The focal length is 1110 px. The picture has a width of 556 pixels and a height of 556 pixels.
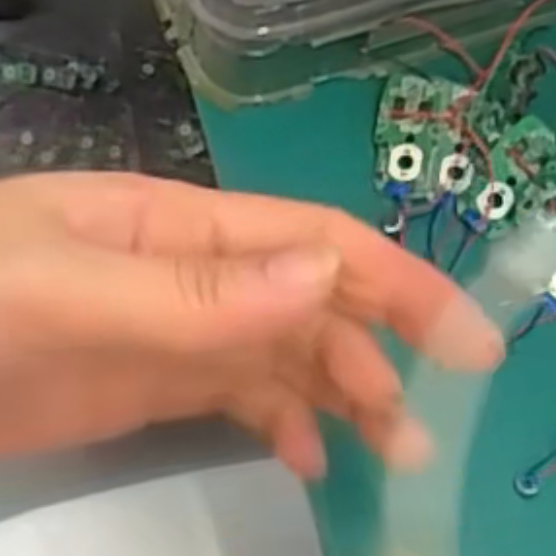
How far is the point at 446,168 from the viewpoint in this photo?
1.098 feet

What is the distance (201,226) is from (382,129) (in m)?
0.123

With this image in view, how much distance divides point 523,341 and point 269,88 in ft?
0.353

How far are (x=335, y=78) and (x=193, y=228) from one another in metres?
0.133

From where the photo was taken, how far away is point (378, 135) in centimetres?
34.0

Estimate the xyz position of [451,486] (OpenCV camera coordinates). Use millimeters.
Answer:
(47, 57, 304)

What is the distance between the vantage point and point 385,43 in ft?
1.130

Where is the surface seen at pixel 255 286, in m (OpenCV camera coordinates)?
(-0.004, 0.002, 0.219)

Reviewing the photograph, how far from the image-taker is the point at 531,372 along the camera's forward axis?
314 millimetres

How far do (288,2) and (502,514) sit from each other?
15.2 centimetres

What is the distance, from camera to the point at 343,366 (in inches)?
9.64

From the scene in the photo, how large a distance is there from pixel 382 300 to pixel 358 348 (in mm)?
12

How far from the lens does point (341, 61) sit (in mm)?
341

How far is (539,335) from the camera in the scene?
12.49 inches

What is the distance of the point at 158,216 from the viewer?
0.229 meters

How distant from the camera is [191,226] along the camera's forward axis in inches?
9.08

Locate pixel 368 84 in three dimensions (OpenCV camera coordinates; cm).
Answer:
(2.8, -6.0, 34.7)

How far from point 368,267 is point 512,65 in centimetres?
13.0
